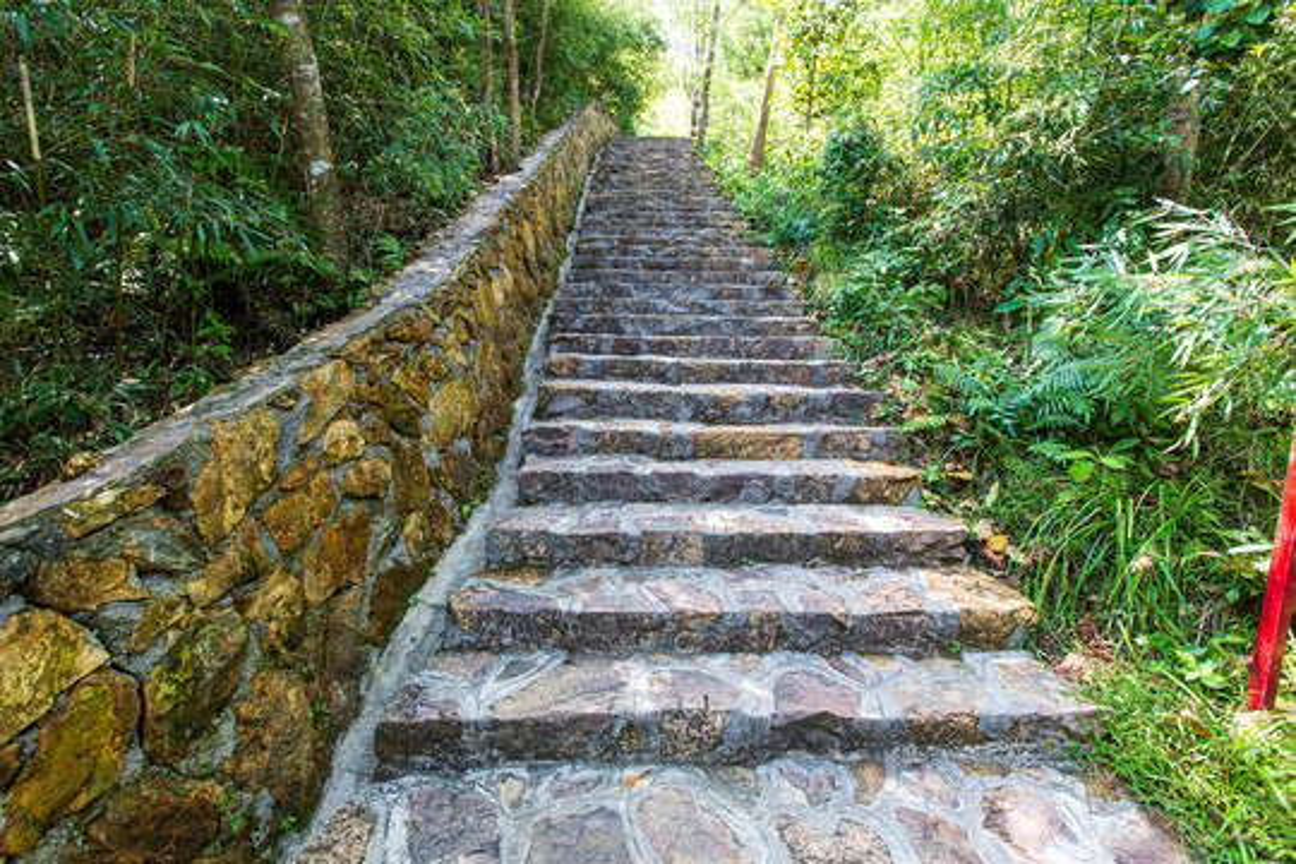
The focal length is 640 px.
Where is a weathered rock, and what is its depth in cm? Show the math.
Position in the image: (193, 682)
Endpoints: (152, 759), (231, 610)
Size in pixels = sqrt((231 - 152)**2 + (759 - 610)**2) = 169 px
Actual size ~ 37.4 cm
Depth = focal length * actual size / size in pixels = 640 * 37.4 / 169 = 141.6 cm
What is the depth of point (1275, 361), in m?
1.81
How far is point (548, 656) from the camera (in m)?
2.10
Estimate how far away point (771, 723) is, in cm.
186.7
